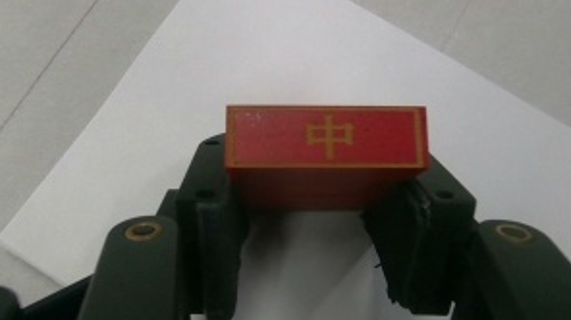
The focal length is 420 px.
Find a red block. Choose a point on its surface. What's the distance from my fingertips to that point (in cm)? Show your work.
Where the fingertips would meet: at (296, 190), depth ≈ 10.8 cm
Red block: at (315, 157), depth ≈ 7.4 cm
Forward = object depth - fingertip depth = 7.4 - 10.8 = -3.4 cm
Right of the fingertips ≈ 0.2 cm
Down from the fingertips ≈ -0.4 cm
Total distance = √(forward² + right² + down²) = √((-3.4)² + 0.2² + (-0.4)²) = 3.4 cm
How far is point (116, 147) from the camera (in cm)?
10.9
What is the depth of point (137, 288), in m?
0.061
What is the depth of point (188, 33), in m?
0.116
